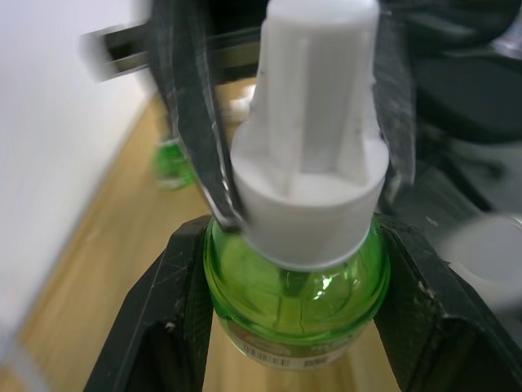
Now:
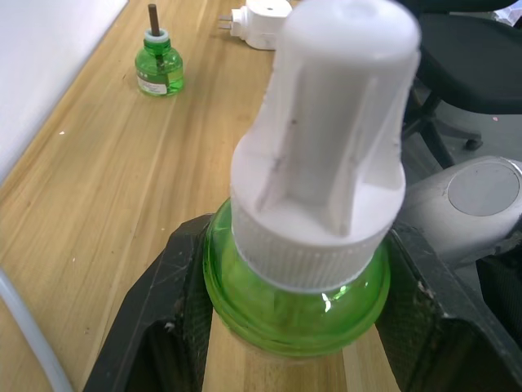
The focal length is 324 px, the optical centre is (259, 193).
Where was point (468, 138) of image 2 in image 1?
[491, 167]
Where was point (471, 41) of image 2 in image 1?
[472, 76]
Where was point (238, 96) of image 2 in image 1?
hidden
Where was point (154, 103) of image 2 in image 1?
[171, 196]
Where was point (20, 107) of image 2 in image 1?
[56, 222]
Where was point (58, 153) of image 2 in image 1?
[88, 258]
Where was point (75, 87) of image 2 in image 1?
[101, 193]
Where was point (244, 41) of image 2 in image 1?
hidden
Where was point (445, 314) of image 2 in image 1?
on the gripper
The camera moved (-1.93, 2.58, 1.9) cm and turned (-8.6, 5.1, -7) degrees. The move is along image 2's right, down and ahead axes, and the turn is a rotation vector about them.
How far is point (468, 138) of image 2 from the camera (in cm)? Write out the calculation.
Match in image 1: (491, 167)
Lens distortion: too large to triangulate
Depth ≈ 102.0 cm
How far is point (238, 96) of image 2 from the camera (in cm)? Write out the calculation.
Match in image 1: hidden, so can't triangulate
Depth ≈ 32.3 cm
